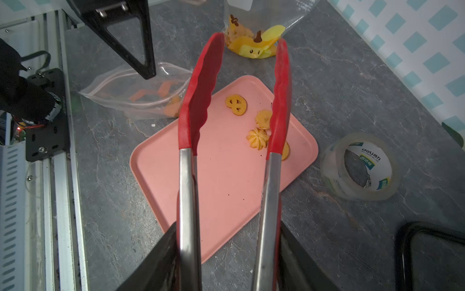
Q: how far are the fingertips from the tape roll seen at (362, 143) (cm)? No need to be exact. Just the number. 30
How far is the pink tray seen at (230, 164) from where the fingertips are (cm)? No need to be exact. Just the number. 21
